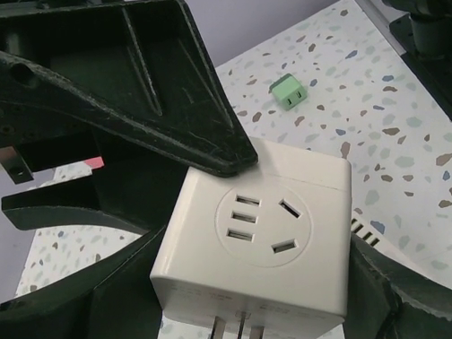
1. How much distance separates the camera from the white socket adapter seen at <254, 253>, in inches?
Roughly 4.1 in.
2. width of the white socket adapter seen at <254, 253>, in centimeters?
Roughly 5.6 cm.
